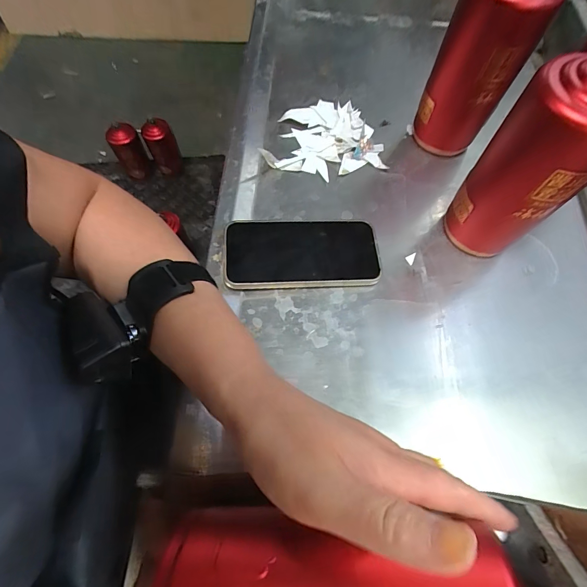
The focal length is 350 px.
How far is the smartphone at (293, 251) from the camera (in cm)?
35.8
